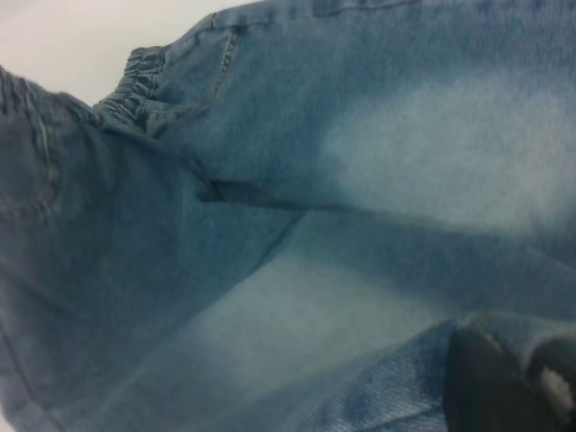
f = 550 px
Query: Could you work out the distance between the surface at (562, 413) and the surface at (499, 408), in millimeters?
Result: about 26 millimetres
Query: What's the distance from my viewpoint to the surface at (562, 413), in millimeters?
Result: about 107 millimetres
Query: What is the depth value of the surface at (499, 408), in millimeters?
Result: about 91 millimetres
Query: Please report the distance between the lens and the surface at (489, 370). (in millimeters)
Result: about 104 millimetres
